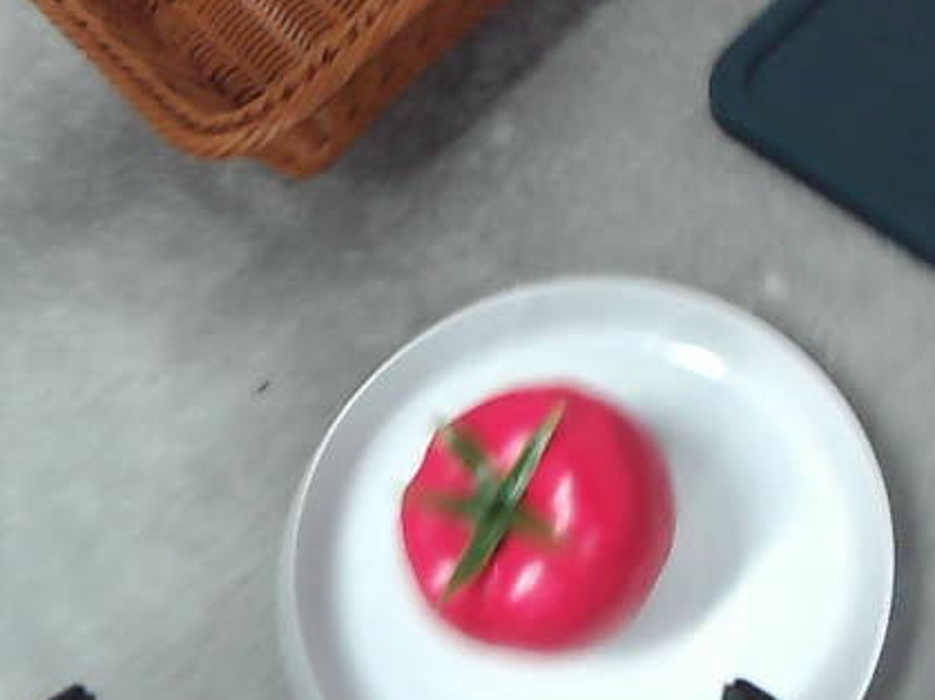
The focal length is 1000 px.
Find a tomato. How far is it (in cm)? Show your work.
Location: (536, 504)
Edge pixels: (479, 638), (598, 399)
Size in pixels = sqrt((598 - 479)**2 + (638 - 399)**2) = 267 px
Real size ~ 7.6 cm
Distance = focal length * real size / size in pixels = 1000 * 7.6 / 267 = 28.5 cm
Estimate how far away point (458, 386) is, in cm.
35.7
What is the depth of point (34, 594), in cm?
39.0
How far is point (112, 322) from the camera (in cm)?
42.8
